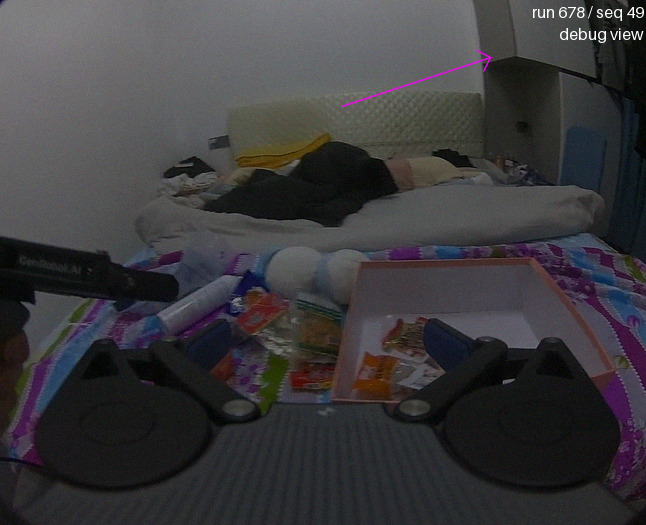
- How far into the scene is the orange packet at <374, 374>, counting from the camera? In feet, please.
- 1.3 feet
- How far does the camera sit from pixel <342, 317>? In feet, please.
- 1.8 feet
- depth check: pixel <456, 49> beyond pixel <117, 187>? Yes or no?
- yes
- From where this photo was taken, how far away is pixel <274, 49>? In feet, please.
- 5.8 feet
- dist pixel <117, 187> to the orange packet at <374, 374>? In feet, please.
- 5.5 feet
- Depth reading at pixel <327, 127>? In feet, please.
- 6.2 feet
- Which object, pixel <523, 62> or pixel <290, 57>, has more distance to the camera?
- pixel <290, 57>
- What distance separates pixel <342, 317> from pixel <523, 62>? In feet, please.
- 6.3 feet
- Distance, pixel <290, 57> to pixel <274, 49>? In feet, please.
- 0.5 feet
